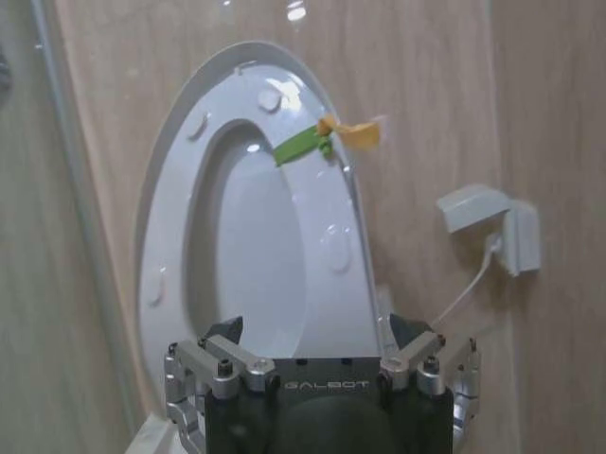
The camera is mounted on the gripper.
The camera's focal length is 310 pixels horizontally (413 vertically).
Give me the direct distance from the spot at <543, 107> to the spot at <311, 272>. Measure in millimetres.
446mm
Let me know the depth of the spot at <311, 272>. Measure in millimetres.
401mm
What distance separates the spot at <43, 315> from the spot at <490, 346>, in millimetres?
1075mm
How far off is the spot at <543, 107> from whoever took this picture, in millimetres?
508mm
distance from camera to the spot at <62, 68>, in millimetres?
849mm
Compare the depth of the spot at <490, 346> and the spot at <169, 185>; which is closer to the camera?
The spot at <169, 185>
